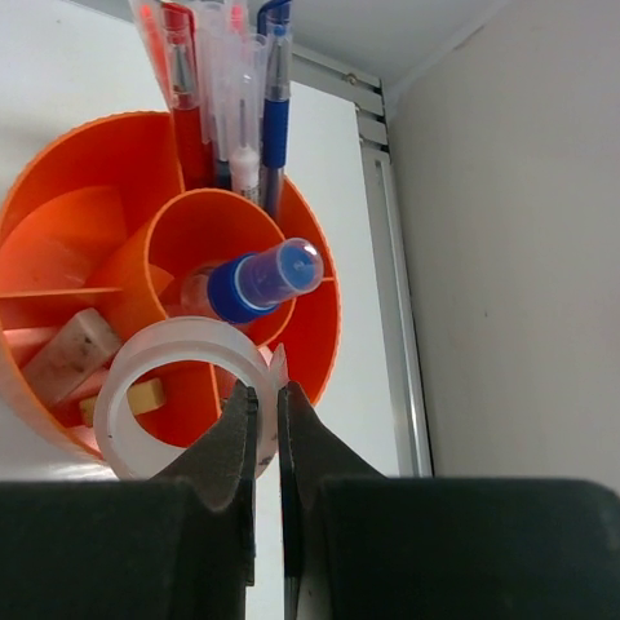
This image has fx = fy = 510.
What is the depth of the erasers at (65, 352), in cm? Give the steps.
Actual span ≈ 2.1 cm
Edges: (53, 338), (89, 378)
Span in the image = sqrt((89 - 53)^2 + (378 - 338)^2) = 54 px
Distance = focal length * actual span / span in the image = 510 * 2.1 / 54 = 19.8 cm
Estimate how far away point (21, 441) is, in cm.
23.9
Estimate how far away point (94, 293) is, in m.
0.18
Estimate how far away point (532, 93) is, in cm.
39.4
